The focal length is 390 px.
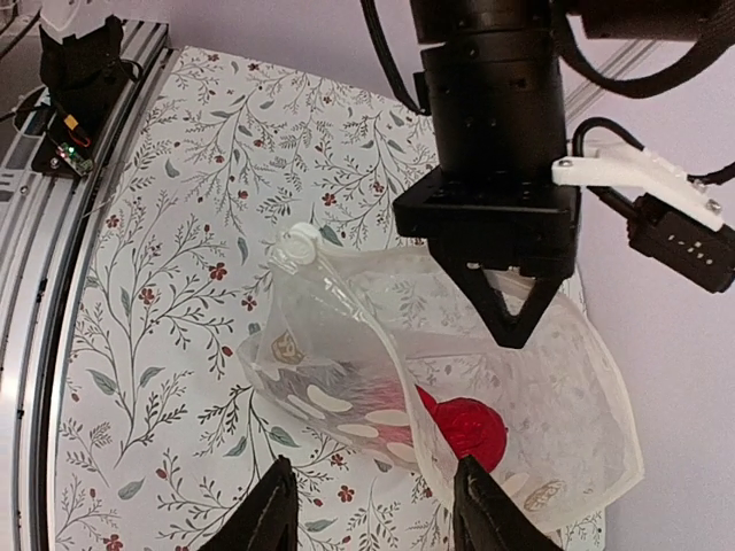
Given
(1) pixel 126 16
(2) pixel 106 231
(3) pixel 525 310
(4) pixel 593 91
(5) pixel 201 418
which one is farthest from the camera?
(4) pixel 593 91

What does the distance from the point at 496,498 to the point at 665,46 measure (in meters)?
0.747

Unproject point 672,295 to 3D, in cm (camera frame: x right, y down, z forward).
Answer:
(44.5, 3.3, 45.5)

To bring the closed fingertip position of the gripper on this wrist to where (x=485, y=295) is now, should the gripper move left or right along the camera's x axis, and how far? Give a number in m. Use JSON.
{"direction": "right", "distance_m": 0.054}

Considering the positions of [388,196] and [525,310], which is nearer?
[525,310]

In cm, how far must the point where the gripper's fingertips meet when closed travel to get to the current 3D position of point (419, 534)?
34.1

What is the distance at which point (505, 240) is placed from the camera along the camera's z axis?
12.7 centimetres

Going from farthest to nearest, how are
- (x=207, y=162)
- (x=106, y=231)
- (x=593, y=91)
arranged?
(x=593, y=91) > (x=207, y=162) > (x=106, y=231)

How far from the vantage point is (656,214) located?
0.405ft

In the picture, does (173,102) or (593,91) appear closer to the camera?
(173,102)

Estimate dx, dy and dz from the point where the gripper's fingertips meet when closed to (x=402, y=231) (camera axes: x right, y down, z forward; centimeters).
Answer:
(1.1, -6.8, 4.9)

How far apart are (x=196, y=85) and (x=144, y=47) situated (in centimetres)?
12.6

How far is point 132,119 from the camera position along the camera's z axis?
1.300ft

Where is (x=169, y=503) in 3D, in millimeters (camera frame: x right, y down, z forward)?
(-175, 202, 271)

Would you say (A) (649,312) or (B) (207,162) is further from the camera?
(A) (649,312)

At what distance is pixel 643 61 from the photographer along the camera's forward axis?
501 mm

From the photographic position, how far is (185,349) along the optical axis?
33.3 centimetres

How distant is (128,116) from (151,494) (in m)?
0.423

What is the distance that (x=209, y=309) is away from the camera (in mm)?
358

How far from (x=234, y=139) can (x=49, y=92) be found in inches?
9.26

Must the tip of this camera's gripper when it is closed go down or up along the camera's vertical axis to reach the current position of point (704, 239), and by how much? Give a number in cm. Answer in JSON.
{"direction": "up", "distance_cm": 6.5}

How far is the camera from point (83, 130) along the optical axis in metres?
0.336

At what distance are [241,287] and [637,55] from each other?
731 millimetres

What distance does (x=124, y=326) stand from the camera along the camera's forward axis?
0.315m

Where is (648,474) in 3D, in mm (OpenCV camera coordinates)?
(415, 300, 425)

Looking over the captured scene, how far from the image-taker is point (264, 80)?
50.5 centimetres

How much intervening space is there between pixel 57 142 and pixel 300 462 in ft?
1.408
